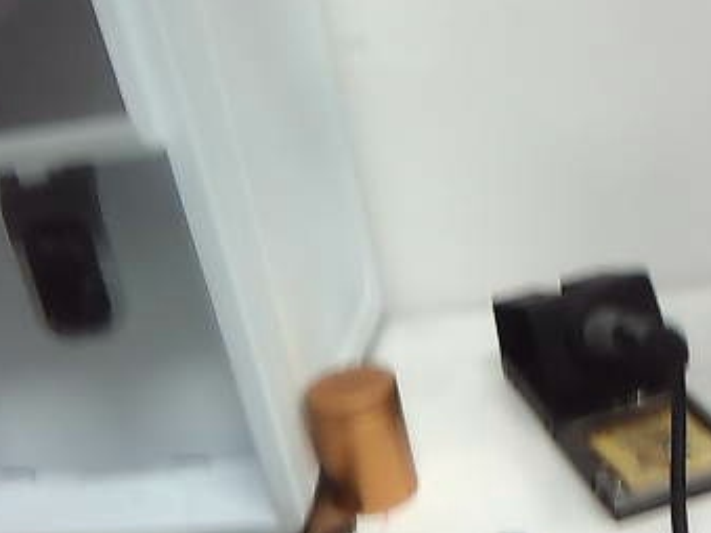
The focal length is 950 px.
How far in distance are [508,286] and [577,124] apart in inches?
4.75

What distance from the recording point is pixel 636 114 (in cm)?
58.3

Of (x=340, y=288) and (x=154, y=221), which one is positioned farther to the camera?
(x=340, y=288)

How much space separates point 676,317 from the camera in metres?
0.586

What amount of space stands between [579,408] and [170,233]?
22.5cm

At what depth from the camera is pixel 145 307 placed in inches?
17.63

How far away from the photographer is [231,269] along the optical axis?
1.315 feet

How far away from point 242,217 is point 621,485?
21.0 centimetres

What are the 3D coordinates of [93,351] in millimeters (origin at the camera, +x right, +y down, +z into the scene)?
(-128, 42, 471)

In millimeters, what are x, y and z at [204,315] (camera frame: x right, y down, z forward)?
(-71, 23, 449)

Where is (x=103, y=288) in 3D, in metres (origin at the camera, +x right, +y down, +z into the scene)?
(-0.108, 0.010, 0.415)

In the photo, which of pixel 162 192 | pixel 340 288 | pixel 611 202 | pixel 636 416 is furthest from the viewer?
pixel 611 202

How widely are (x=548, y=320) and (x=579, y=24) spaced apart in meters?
0.196

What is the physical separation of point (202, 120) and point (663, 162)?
1.072 ft

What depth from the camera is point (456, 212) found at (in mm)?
631

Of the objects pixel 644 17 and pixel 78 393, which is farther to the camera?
pixel 644 17

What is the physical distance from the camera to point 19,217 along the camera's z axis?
1.341 feet

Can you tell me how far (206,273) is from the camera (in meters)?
0.401

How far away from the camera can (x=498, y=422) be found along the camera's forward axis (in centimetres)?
51.9

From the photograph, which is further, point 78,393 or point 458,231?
point 458,231

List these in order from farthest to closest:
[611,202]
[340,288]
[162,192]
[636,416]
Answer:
[611,202] → [340,288] → [636,416] → [162,192]

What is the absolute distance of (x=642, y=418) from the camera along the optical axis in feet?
1.550

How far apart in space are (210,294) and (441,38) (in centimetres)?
26.0
